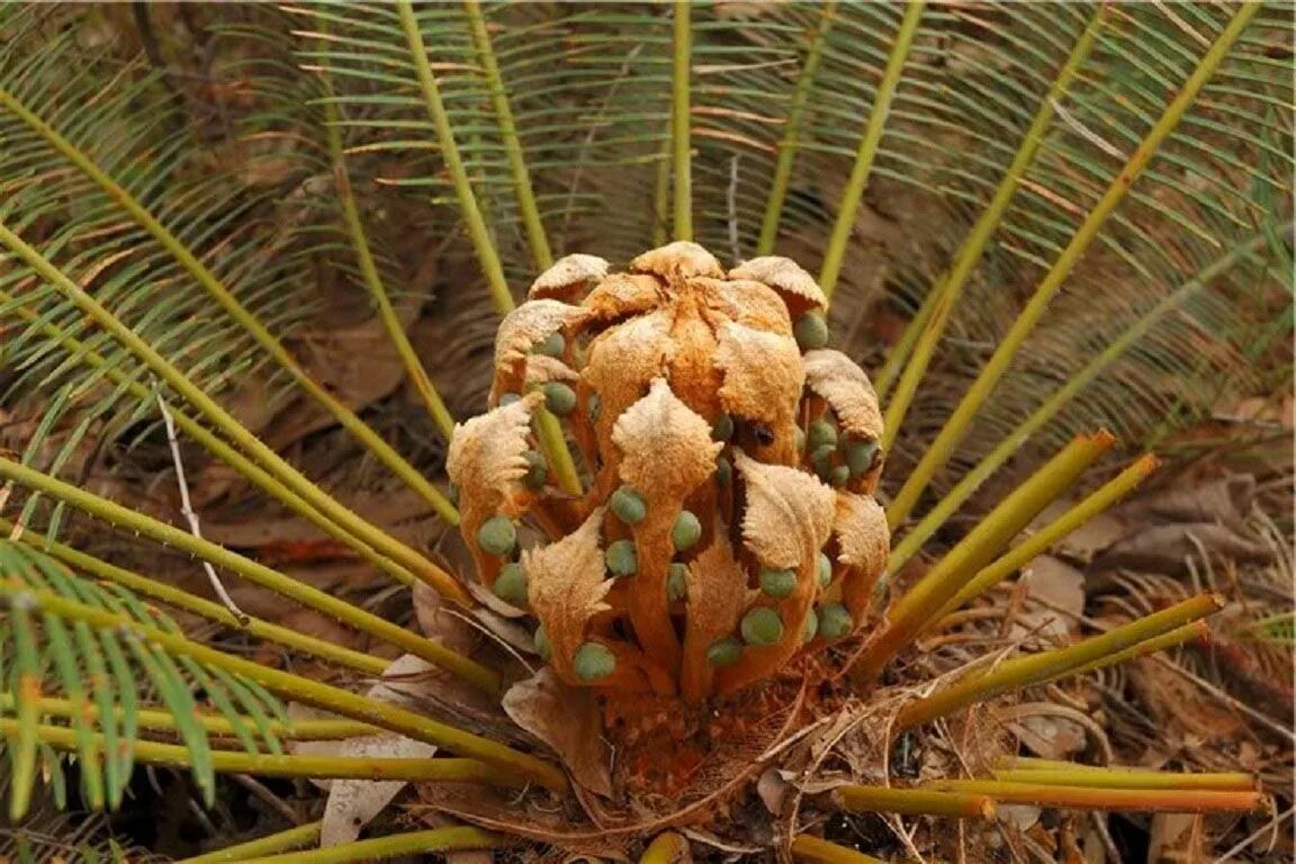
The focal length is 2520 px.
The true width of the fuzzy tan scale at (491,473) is 0.05 m.
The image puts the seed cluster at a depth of 1.61 m.
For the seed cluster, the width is 0.29 m.
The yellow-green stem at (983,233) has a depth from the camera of 2.02 m.
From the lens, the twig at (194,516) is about 1.80 m away.
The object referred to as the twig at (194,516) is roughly 0.17 m long.
